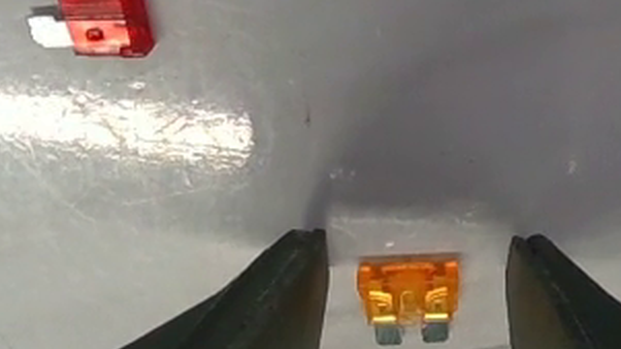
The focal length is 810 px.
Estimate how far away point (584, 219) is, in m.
0.151
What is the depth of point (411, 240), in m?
0.152
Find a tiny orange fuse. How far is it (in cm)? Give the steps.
Pixel: (405, 290)
Endpoints: (362, 300), (456, 300)
Size in pixels = 456 - 362 = 94 px
True size ~ 1.8 cm
Distance from the camera = focal length * true size / size in pixels = 810 * 1.8 / 94 = 15.5 cm
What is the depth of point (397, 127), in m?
0.140
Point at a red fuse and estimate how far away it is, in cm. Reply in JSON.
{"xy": [102, 21], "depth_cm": 12.6}
